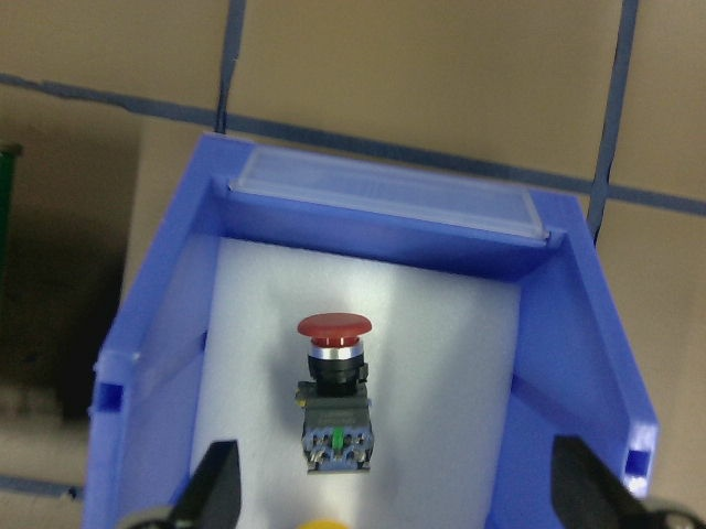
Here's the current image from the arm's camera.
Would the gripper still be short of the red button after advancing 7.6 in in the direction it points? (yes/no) no
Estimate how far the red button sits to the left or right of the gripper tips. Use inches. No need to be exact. left by 1
